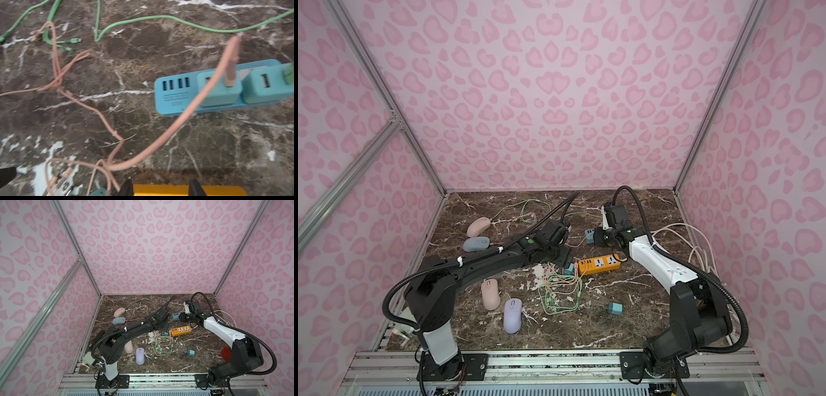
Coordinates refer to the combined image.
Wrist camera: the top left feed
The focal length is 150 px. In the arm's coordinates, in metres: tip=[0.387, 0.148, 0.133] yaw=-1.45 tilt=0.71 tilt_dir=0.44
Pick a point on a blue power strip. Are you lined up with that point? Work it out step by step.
Blue power strip: at (178, 93)
Going straight down, the gripper lands at: (183, 141)
Error right in the image ≈ -0.002 m
Error up in the image ≈ 0.061 m
Image right, in the arm's axes = (cos(yaw), sin(yaw)) = (cos(-1.45), sin(-1.45)) = (0.121, -0.993)
Image up, in the arm's axes = (-sin(yaw), cos(yaw)) = (0.993, 0.121)
Move = error right × image right + error up × image up = -0.002 × (0.121, -0.993) + 0.061 × (0.993, 0.121) = (0.060, 0.009) m
Target = tip + move = (0.387, 0.148) + (0.060, 0.009) = (0.447, 0.157) m
Distance to move = √(0.060² + 0.009²) = 0.061 m
Lined up (within 0.02 m)? 0.061 ≥ 0.02, so no
